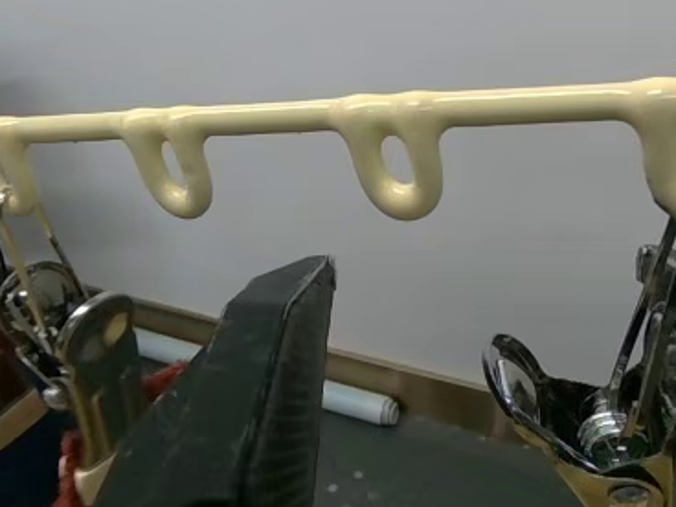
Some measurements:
Prompt: Could you estimate how far the spot at <653, 112> is from the camera? Tell me briefly.
Response: Depth: 0.087 meters.

Prompt: Let me know the depth of the spot at <294, 337>. Tell me briefly.
Response: It's roughly 0.082 meters from the lens.

Prompt: What's the z-distance of the spot at <405, 118> from the camera? Tell me briefly.
Response: The spot at <405, 118> sits about 0.105 meters away.

Prompt: Is the spot at <669, 320> less than 0.039 meters out from the lens? True or false?
Response: false

Prompt: What's the depth to the spot at <313, 340>? Tell me briefly.
Response: 0.091 meters from the camera.

Prompt: how far away is the spot at <267, 300> from the camera in this shot
Tell me briefly.
Response: Depth: 0.087 meters.

Prompt: How far away from the viewer does the spot at <642, 87> sit? Tell me briefly.
Response: It's about 0.087 meters away.

